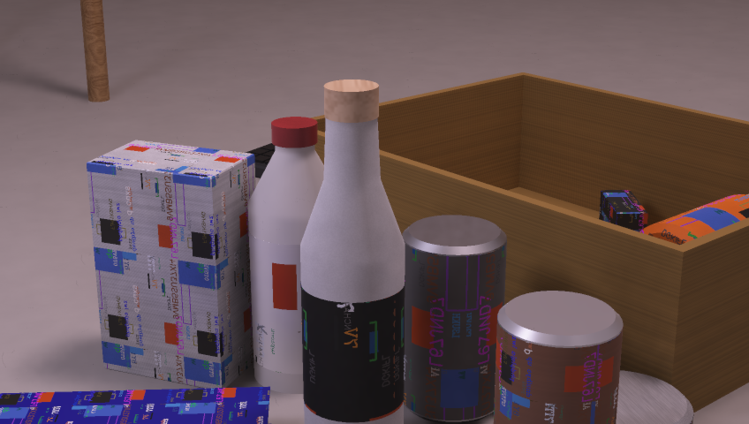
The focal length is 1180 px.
**Question:** what's the gap in depth from the bottle seen at (x=352, y=274) to the box seen at (x=173, y=261)
**Answer:** Approximately 131 mm.

**Question:** What distance separates the can seen at (x=452, y=316) from the camera?
**Answer:** Approximately 728 mm.

**Question:** how far between the box seen at (x=173, y=261) and the bottle seen at (x=352, y=274)
**Answer:** Approximately 178 mm.

**Question:** Along the viewing direction, how far away is pixel (x=551, y=150)?
**Answer:** Approximately 1167 mm.

**Question:** what depth is pixel (x=679, y=89) at
**Answer:** Approximately 1628 mm.

**Question:** I need to know which of pixel (x=407, y=168) and pixel (x=576, y=319) is farther from the camera.
**Answer:** Pixel (x=407, y=168).

